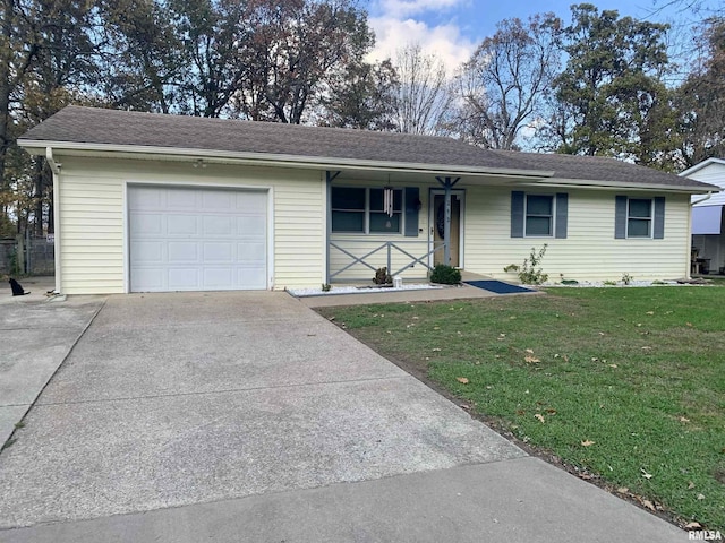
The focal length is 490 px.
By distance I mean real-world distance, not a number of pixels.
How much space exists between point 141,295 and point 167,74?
16.8 m

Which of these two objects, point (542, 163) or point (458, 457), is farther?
point (542, 163)

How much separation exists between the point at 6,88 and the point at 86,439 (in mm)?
18583

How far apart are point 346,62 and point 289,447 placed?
24.5m

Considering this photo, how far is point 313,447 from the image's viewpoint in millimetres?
3119

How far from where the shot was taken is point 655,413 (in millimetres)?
3611

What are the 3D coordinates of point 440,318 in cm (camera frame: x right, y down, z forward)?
(119, 72, 753)

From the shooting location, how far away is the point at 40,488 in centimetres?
258

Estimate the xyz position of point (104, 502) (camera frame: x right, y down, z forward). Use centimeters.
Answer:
(-129, 116, 246)

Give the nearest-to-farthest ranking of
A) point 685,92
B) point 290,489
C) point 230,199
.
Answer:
1. point 290,489
2. point 230,199
3. point 685,92

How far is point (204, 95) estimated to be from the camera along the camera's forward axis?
24047 millimetres

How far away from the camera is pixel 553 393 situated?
4.07 meters

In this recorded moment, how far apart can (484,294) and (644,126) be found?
70.9 ft

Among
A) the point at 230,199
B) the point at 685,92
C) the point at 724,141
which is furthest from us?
the point at 724,141

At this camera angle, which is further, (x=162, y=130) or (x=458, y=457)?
(x=162, y=130)

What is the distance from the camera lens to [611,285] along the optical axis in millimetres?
12805

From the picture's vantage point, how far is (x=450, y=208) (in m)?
12.0

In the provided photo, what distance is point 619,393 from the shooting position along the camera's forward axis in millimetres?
4066

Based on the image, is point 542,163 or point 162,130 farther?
point 542,163

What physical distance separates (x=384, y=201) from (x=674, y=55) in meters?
6.08

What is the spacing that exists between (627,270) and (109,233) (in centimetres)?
1324

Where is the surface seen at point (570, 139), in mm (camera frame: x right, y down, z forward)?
(12153, -7716, 28625)

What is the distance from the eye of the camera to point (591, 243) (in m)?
13.6
